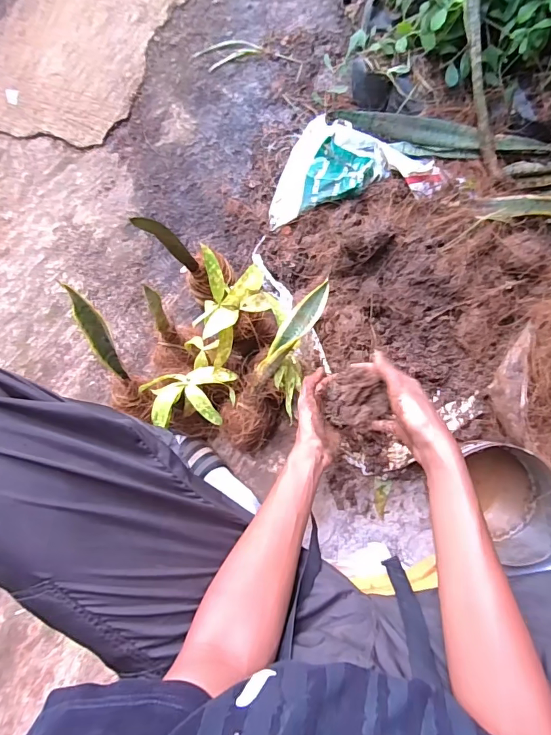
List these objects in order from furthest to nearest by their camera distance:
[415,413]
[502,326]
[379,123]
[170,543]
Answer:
[379,123] → [502,326] → [415,413] → [170,543]

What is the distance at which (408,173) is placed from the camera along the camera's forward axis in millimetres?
711

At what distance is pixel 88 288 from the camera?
0.857 metres

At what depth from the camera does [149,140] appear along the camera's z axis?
86.0 cm

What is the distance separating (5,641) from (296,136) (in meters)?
1.051

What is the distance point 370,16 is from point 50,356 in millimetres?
833

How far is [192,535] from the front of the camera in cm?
43.4

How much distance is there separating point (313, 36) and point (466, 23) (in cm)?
32.5

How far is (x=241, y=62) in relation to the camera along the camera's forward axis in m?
0.849

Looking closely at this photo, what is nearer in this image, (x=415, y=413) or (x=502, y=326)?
(x=415, y=413)

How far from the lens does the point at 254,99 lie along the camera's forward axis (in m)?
0.838

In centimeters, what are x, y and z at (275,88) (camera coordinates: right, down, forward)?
(0.1, -53.5, 83.5)

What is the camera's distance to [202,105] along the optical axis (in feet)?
2.772

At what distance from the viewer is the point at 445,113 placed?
2.319 ft

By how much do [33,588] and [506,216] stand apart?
2.476 feet

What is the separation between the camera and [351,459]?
724 mm

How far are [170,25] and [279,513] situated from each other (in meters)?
0.954

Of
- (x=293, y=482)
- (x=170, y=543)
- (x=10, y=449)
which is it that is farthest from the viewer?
(x=293, y=482)

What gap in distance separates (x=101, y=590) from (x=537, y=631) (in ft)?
1.278

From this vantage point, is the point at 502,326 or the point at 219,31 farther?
the point at 219,31

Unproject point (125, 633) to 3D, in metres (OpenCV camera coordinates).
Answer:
(-0.131, 0.233, 0.380)

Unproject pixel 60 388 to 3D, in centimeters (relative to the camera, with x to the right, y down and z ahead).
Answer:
(-41.0, 3.9, 82.7)

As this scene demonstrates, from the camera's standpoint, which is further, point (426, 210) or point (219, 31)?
point (219, 31)
